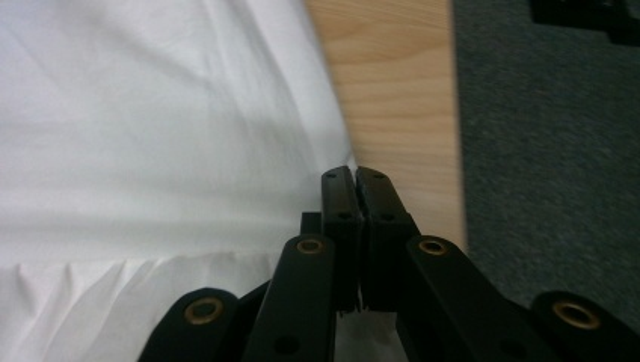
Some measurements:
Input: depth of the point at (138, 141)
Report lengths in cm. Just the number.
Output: 12.8
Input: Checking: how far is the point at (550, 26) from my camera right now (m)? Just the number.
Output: 1.007
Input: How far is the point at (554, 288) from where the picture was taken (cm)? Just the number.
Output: 69.5
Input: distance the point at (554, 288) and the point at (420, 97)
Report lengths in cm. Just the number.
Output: 76.9
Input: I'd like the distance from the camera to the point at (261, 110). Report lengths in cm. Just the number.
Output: 12.1
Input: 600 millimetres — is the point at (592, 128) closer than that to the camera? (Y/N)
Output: N.
